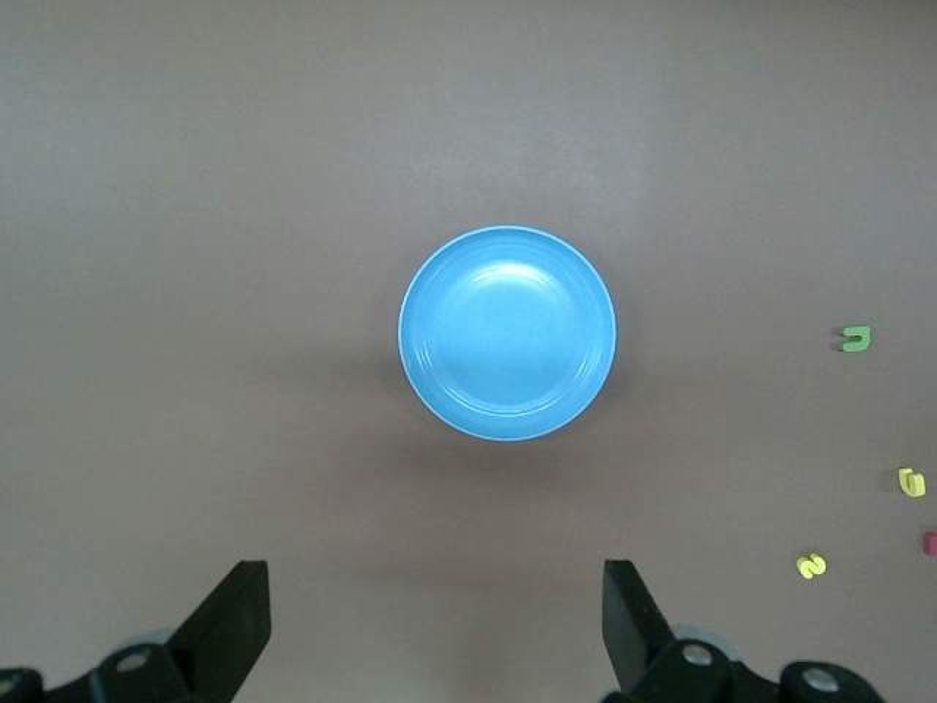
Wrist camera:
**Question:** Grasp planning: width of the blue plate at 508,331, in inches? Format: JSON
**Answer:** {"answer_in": 7.8}

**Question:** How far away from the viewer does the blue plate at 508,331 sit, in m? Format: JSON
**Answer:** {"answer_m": 0.533}

